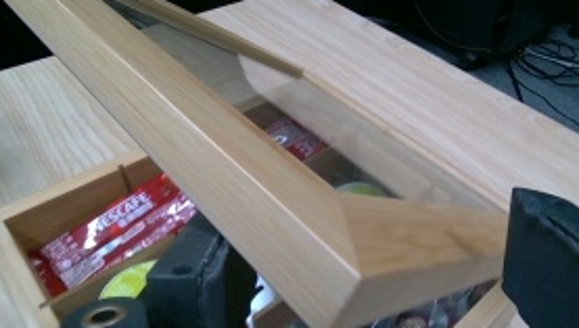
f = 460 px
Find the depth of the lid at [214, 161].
8.2 cm

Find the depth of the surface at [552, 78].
168.6 cm

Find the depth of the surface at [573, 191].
37.4 cm

